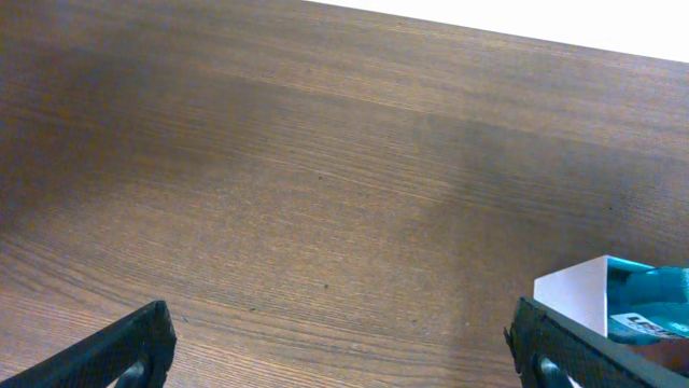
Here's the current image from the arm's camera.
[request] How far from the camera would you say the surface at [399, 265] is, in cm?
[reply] 32.4 centimeters from the camera.
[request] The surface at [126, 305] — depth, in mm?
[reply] It's roughly 306 millimeters from the lens.
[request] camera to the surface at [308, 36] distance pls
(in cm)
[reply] About 44.8 centimeters.
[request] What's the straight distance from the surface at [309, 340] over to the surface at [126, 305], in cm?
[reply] I'd say 16.5 centimeters.
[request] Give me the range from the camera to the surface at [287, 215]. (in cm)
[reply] Estimated at 34.4 centimeters.
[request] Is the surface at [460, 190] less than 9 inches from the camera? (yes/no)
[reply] no
